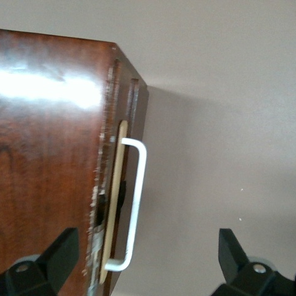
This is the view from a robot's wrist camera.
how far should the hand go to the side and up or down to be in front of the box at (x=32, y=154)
Just 12.1 cm left and 5.2 cm up.

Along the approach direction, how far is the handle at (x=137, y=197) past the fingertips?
About 12.3 cm, forward only.

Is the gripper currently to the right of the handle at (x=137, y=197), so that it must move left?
yes

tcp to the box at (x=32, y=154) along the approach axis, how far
7.8 cm.

